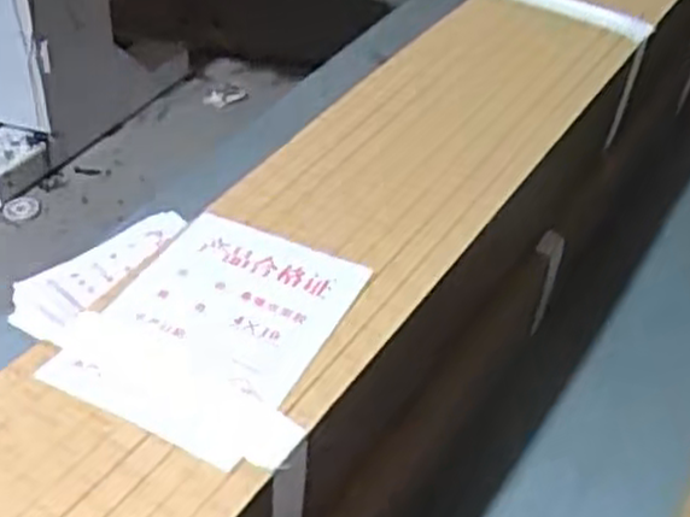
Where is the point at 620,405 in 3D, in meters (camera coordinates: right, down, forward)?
(0.160, 0.085, 0.536)

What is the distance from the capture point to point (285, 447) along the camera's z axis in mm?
287

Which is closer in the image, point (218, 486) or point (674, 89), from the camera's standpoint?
point (218, 486)

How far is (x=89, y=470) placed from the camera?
270mm

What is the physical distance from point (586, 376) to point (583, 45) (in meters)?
0.192

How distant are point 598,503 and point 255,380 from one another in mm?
258

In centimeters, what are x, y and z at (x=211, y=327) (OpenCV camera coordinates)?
(-4.8, 2.5, 32.5)

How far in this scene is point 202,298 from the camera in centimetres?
33.3

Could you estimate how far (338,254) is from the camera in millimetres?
361

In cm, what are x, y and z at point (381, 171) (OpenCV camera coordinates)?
(1.6, -3.8, 39.9)

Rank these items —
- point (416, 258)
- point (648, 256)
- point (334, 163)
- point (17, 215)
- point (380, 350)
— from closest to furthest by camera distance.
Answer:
1. point (380, 350)
2. point (416, 258)
3. point (334, 163)
4. point (648, 256)
5. point (17, 215)

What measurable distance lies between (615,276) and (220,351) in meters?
0.406

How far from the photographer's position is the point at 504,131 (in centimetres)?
43.6

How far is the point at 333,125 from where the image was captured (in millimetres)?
427

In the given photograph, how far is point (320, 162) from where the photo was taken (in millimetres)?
406

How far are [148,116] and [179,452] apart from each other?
227.9 centimetres

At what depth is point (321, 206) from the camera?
0.381 meters

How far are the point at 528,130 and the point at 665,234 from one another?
26.8 cm

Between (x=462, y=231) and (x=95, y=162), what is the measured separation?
1790 millimetres

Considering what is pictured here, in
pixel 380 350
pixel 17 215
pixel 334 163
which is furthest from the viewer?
pixel 17 215

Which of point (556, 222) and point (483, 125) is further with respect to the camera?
point (556, 222)

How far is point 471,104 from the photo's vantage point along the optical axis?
453 millimetres
